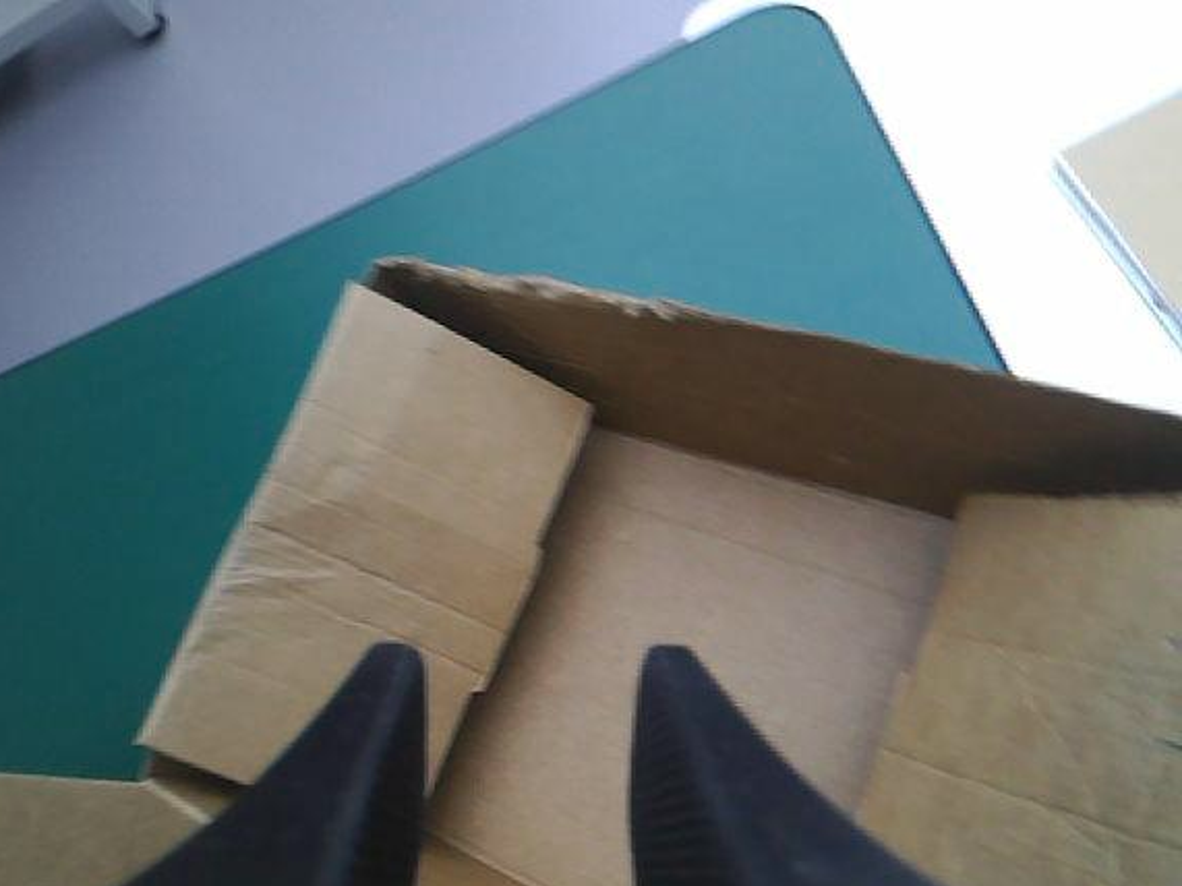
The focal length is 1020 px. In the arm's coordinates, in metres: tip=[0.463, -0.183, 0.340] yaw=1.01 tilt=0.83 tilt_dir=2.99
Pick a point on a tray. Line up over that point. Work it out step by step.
Tray: pixel (727, 578)
Going straight down, the gripper lands at: (827, 820)
Error right in the image ≈ -0.028 m
Error up in the image ≈ 0.086 m
Image right, in the arm's axes = (cos(yaw), sin(yaw)) = (cos(1.01), sin(1.01)) = (0.532, 0.847)
Image up, in the arm's axes = (-sin(yaw), cos(yaw)) = (-0.847, 0.532)
Move = error right × image right + error up × image up = -0.028 × (0.532, 0.847) + 0.086 × (-0.847, 0.532) = (-0.088, 0.022) m
New position = tip + move = (0.463, -0.183) + (-0.088, 0.022) = (0.375, -0.161) m
Length of the move = √((-0.088)² + 0.022²) = 0.091 m
Lined up to begin with (within 0.02 m)? 0.091 ≥ 0.02, so no
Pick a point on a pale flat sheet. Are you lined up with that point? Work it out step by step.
Pale flat sheet: pixel (1131, 197)
Going straight down, the gripper lands at: (827, 820)
Error right in the image ≈ 0.128 m
Error up in the image ≈ 0.217 m
Image right, in the arm's axes = (cos(yaw), sin(yaw)) = (cos(1.01), sin(1.01)) = (0.532, 0.847)
Image up, in the arm's axes = (-sin(yaw), cos(yaw)) = (-0.847, 0.532)
Move = error right × image right + error up × image up = 0.128 × (0.532, 0.847) + 0.217 × (-0.847, 0.532) = (-0.116, 0.224) m
New position = tip + move = (0.463, -0.183) + (-0.116, 0.224) = (0.347, 0.041) m
Length of the move = √((-0.116)² + 0.224²) = 0.252 m
Lined up (within 0.02 m)? 0.252 ≥ 0.02, so no
